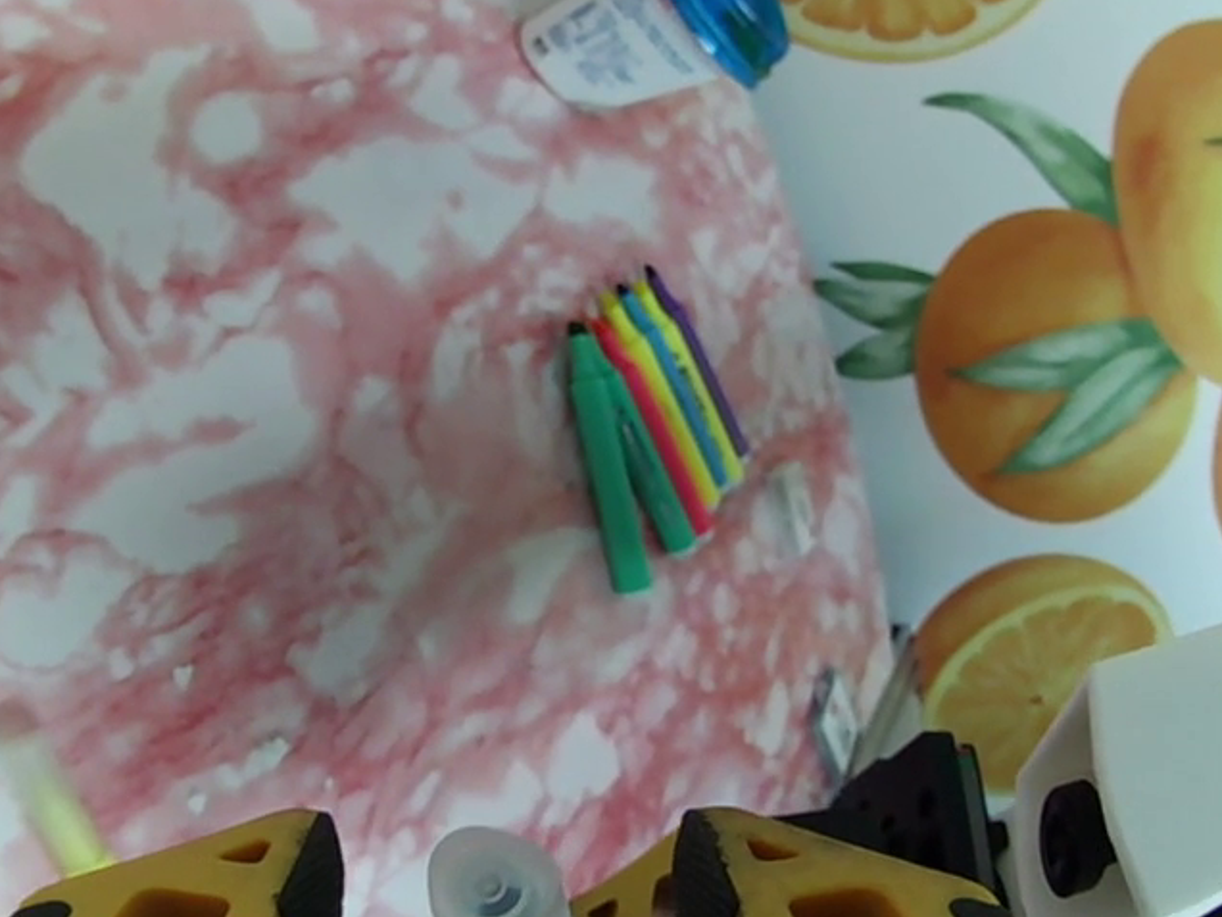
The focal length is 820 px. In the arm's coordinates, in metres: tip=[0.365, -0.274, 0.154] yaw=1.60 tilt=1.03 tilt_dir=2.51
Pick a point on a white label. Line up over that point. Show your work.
White label: pixel (610, 45)
Going straight down, the gripper lands at: (121, 730)
Error right in the image ~ 0.157 m
Error up in the image ~ 0.288 m
Image right, in the arm's axes = (cos(yaw), sin(yaw)) = (cos(1.60), sin(1.60)) = (-0.029, 1.000)
Image up, in the arm's axes = (-sin(yaw), cos(yaw)) = (-1.000, -0.029)
Move = error right * image right + error up * image up = 0.157 * (-0.029, 1.000) + 0.288 * (-1.000, -0.029) = (-0.293, 0.149) m
New position = tip + move = (0.365, -0.274) + (-0.293, 0.149) = (0.072, -0.125) m
Length of the move = sqrt((-0.293)**2 + 0.149**2) = 0.329 m
Already lined up (within 0.02 m)? 0.329 >= 0.02, so no
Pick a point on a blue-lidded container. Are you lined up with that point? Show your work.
Blue-lidded container: pixel (679, 16)
Going straight down, the gripper lands at: (121, 730)
Error right in the image ~ 0.155 m
Error up in the image ~ 0.281 m
Image right, in the arm's axes = (cos(yaw), sin(yaw)) = (cos(1.60), sin(1.60)) = (-0.029, 1.000)
Image up, in the arm's axes = (-sin(yaw), cos(yaw)) = (-1.000, -0.029)
Move = error right * image right + error up * image up = 0.155 * (-0.029, 1.000) + 0.281 * (-1.000, -0.029) = (-0.285, 0.147) m
New position = tip + move = (0.365, -0.274) + (-0.285, 0.147) = (0.080, -0.127) m
Length of the move = sqrt((-0.285)**2 + 0.147**2) = 0.321 m
Lined up (within 0.02 m)? 0.321 >= 0.02, so no
